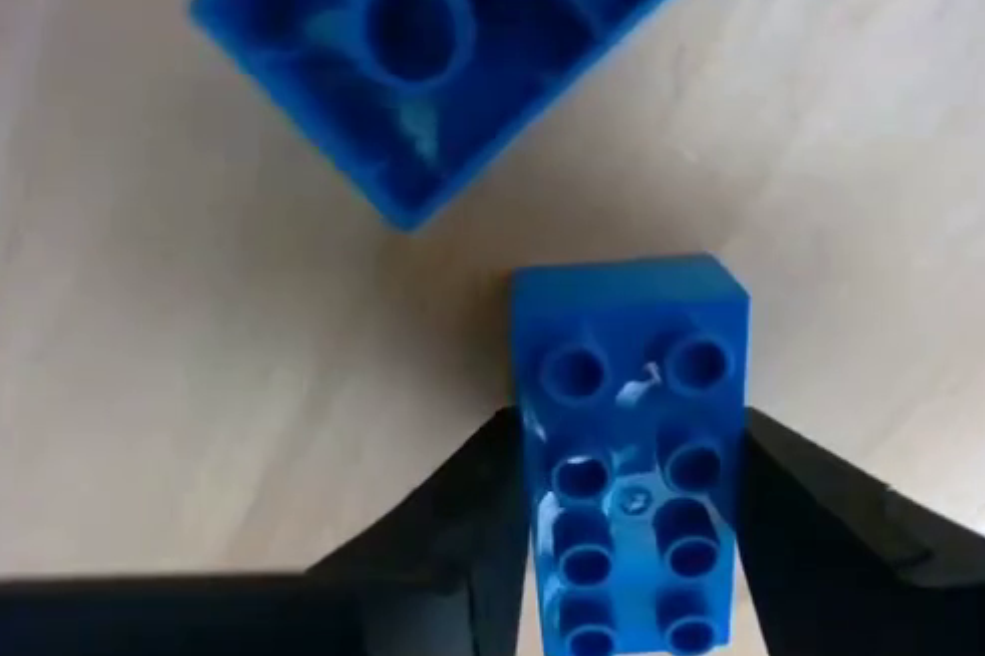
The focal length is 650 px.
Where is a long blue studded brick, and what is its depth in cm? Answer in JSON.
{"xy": [628, 330], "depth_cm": 8.6}
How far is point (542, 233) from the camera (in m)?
0.100
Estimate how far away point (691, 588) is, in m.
0.102
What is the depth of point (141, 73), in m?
0.088
